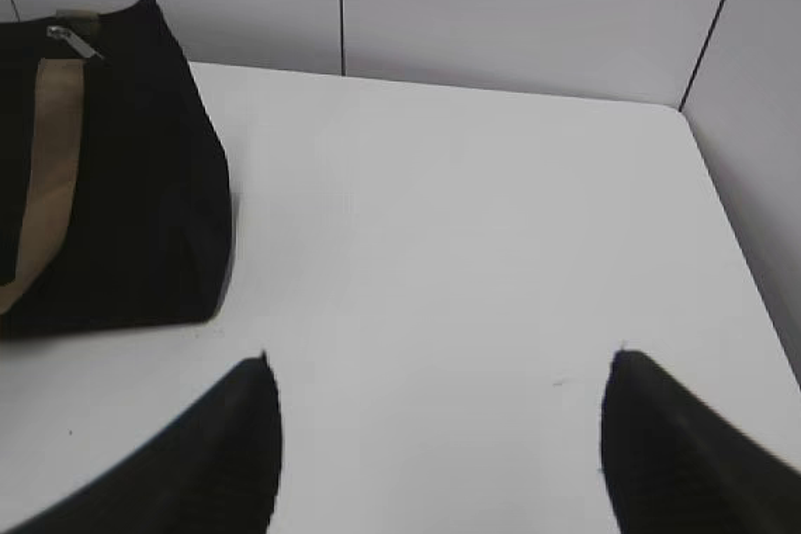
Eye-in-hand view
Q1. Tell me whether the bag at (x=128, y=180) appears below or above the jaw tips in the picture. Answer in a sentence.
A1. The bag at (x=128, y=180) appears above the jaw tips in the picture.

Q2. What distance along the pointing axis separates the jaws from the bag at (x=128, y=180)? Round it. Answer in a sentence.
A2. In the pointing direction, the distance still to close between the jaws and the bag at (x=128, y=180) is 32 cm.

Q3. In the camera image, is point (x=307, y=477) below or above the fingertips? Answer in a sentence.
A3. In the camera image, point (x=307, y=477) is below the fingertips.

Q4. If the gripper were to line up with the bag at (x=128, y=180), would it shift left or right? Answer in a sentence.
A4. In the photo, the bag at (x=128, y=180) is found to the left of the gripper.

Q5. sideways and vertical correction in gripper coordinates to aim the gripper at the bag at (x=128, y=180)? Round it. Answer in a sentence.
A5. To line the gripper up with the bag at (x=128, y=180) in its own frame, it should move 19 cm to the left and 5 cm down.

